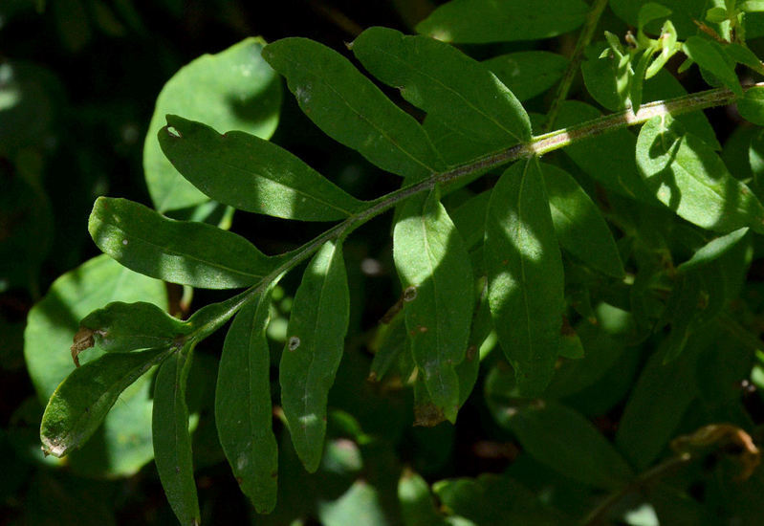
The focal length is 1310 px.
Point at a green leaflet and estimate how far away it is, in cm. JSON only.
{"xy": [525, 274], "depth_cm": 16.9}
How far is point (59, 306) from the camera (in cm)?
21.3
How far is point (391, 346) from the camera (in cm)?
18.8
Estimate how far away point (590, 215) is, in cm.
17.9
